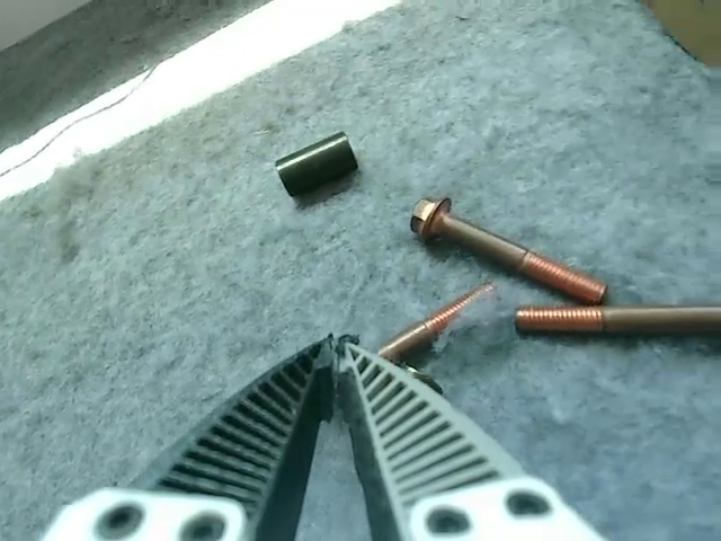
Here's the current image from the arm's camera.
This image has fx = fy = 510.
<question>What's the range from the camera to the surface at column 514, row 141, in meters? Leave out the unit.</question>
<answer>0.218</answer>
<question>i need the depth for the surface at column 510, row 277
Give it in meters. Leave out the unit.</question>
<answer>0.191</answer>
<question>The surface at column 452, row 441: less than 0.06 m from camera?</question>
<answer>No.</answer>
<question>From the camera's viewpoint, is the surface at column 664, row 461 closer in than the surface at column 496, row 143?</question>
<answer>Yes.</answer>
